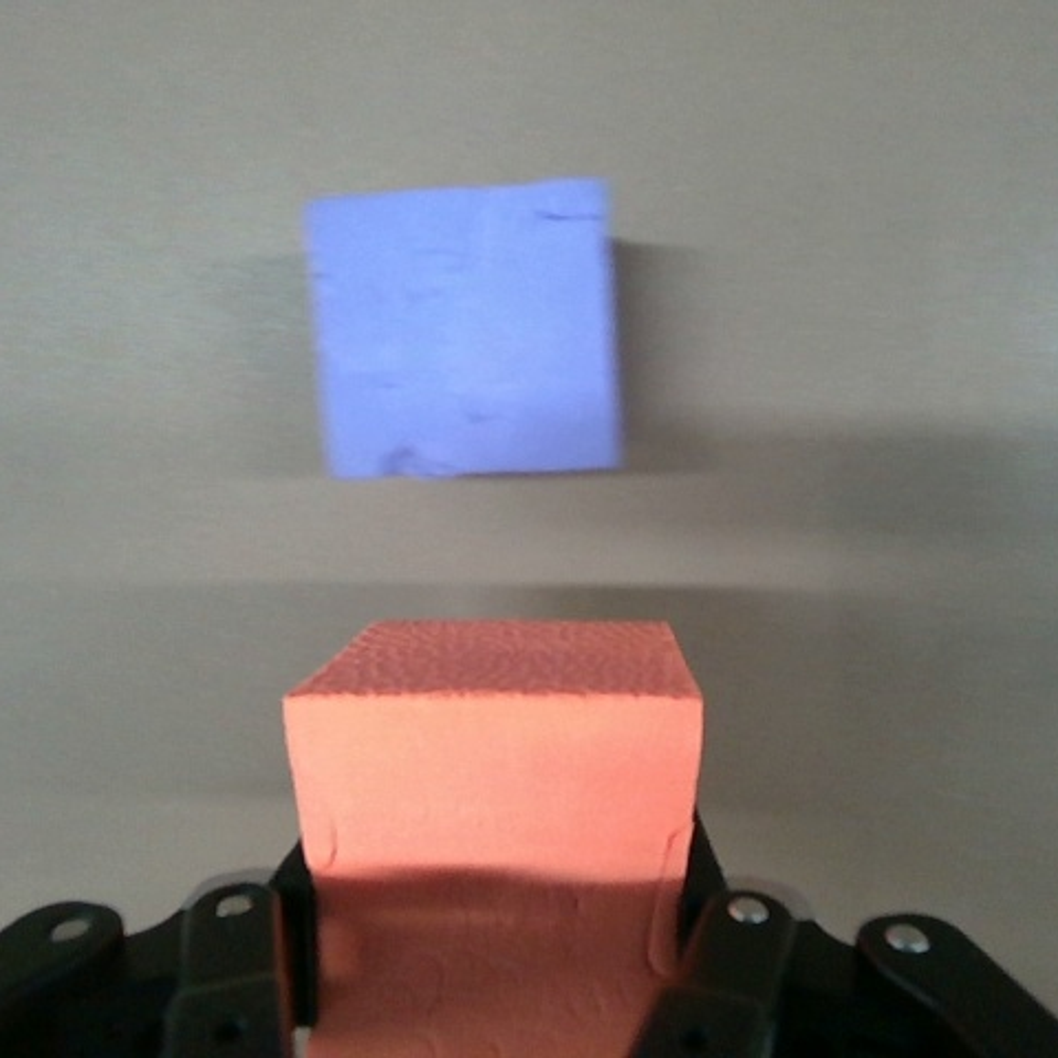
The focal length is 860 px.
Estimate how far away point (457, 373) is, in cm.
17.8
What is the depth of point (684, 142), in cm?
22.4
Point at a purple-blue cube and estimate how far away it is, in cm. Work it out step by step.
Location: (463, 298)
Edges: (317, 341), (614, 322)
Span in the image = √((614 - 317)² + (341 - 322)²) = 298 px
Actual span ≈ 6.1 cm
Depth = focal length × actual span / span in the image = 860 × 6.1 / 298 = 17.6 cm
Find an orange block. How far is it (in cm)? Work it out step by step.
Location: (494, 772)
Edges: (303, 839), (688, 839)
Span in the image = 688 - 303 = 385 px
Actual span ≈ 5.6 cm
Depth = focal length × actual span / span in the image = 860 × 5.6 / 385 = 12.5 cm
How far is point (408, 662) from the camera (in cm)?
13.9
